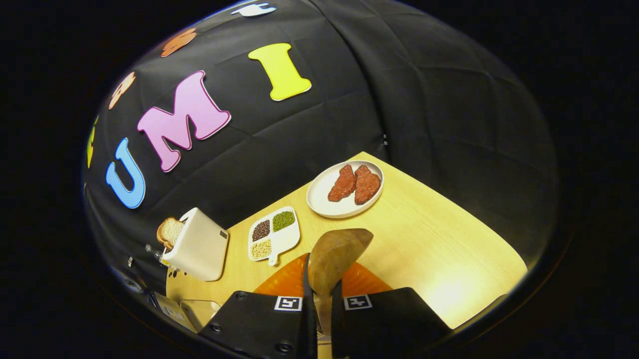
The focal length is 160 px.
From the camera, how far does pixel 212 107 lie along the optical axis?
0.391 metres

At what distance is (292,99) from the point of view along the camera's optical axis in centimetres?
50.1

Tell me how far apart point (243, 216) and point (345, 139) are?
22.60 inches

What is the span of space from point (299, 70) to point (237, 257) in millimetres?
741

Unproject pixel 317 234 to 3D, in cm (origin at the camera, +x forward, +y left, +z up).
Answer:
(33.4, 0.4, -12.5)

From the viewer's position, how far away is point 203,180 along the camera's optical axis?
0.481m

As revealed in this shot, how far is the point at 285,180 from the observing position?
0.626m

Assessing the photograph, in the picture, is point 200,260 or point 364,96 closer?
point 200,260

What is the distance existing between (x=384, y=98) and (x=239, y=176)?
71.4cm

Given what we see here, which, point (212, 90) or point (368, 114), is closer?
point (212, 90)

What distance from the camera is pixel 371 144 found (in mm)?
740

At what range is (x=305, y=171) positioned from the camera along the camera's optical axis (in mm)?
646

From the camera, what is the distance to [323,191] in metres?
0.438

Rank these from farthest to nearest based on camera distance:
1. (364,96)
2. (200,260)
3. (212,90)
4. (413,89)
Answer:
(364,96)
(413,89)
(212,90)
(200,260)

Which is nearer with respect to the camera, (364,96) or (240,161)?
(240,161)

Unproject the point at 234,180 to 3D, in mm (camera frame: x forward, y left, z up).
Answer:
(535, 314, 15)

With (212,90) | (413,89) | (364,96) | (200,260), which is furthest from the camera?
(364,96)

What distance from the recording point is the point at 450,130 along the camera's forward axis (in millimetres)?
431

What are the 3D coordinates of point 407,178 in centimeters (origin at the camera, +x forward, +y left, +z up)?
(34.7, -21.3, 1.5)

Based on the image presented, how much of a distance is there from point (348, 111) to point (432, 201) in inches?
20.88

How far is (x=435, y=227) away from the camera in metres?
0.221

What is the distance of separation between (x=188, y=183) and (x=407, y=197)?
0.697 metres

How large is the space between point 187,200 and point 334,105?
736 millimetres
